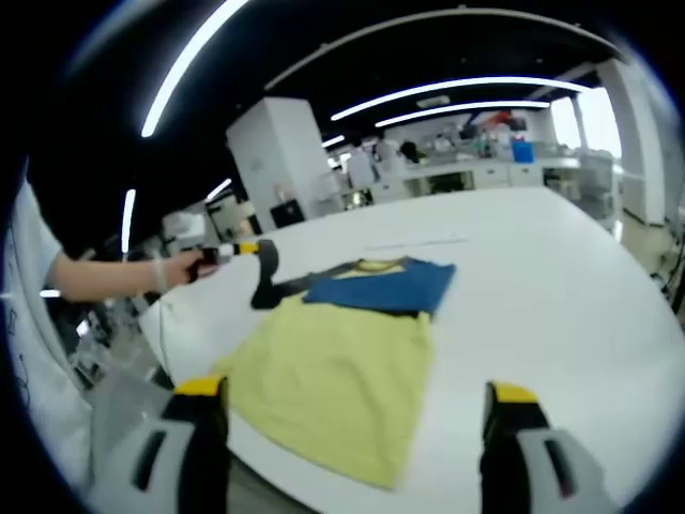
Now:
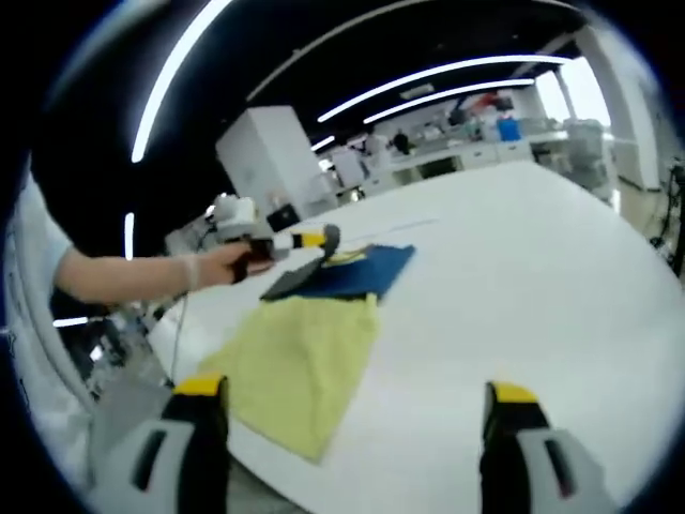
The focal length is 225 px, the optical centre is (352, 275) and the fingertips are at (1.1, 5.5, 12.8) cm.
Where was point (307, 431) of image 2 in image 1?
[372, 456]
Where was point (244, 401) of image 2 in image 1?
[271, 413]
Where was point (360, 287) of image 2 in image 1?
[406, 302]
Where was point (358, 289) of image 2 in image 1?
[404, 304]
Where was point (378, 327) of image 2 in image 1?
[432, 345]
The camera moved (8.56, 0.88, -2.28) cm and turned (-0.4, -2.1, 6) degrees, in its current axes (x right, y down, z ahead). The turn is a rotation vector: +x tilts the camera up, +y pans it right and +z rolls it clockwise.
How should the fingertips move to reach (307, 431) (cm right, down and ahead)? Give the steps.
Same point in image 1: (372, 456)
Lens distortion: too large to triangulate
Depth by eye ≈ 18.0 cm
Right of the camera ≈ -4.4 cm
Down from the camera ≈ 15.3 cm
From the fingertips = (right, down, depth) - fingertips = (-4.4, 15.3, 18.0) - (1.1, 5.5, 12.8) = (-5.5, 9.8, 5.2) cm
Would the fingertips close on that exact spot? no
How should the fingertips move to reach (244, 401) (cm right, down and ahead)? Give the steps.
Same point in image 1: (271, 413)
Lens distortion: too large to triangulate
Depth by eye ≈ 24.7 cm
Right of the camera ≈ -14.7 cm
Down from the camera ≈ 17.1 cm
From the fingertips = (right, down, depth) - fingertips = (-14.7, 17.1, 24.7) - (1.1, 5.5, 12.8) = (-15.8, 11.6, 11.9) cm
Would the fingertips close on that exact spot? no
